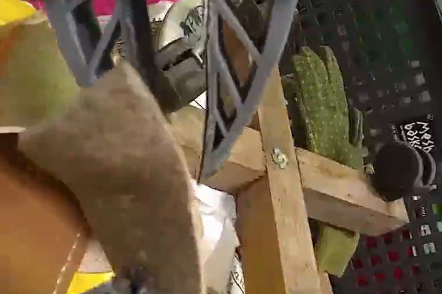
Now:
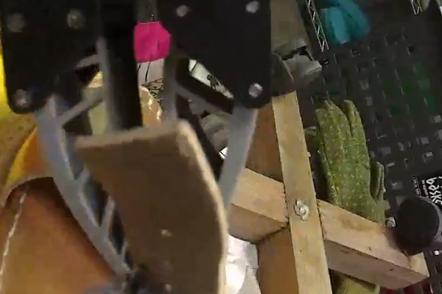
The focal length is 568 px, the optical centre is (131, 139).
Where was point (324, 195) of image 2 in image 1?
[302, 143]
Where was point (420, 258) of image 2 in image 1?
[399, 204]
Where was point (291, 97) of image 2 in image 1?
hidden
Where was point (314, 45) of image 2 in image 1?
out of view
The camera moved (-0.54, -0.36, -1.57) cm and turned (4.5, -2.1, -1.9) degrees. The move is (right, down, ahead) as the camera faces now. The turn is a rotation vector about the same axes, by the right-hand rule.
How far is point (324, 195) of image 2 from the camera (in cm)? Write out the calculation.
Same point in image 1: (302, 143)
Lens distortion: small
Without the rotation = (302, 143) rotated by (-4.5, 2.1, 1.9) degrees = (325, 194)
Shift in x = 325 − 324 = 1 px, too small to triangulate
Depth by eye ≈ 54.5 cm
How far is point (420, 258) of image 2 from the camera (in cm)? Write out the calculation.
Same point in image 1: (399, 204)
Lens distortion: too large to triangulate
Depth by eye ≈ 50.8 cm
